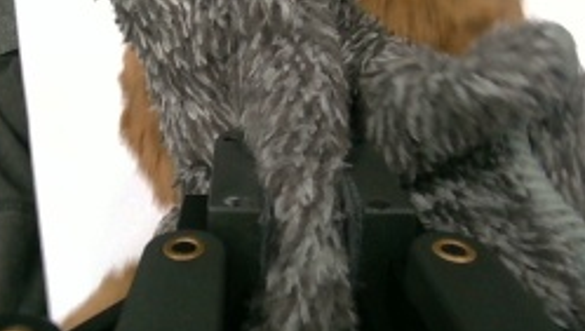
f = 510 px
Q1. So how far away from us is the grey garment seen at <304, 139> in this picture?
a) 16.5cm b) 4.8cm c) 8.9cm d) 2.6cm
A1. c

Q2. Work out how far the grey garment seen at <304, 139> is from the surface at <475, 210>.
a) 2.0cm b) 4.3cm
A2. b

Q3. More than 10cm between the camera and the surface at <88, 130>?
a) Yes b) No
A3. a

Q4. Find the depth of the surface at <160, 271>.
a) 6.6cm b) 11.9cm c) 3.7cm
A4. a

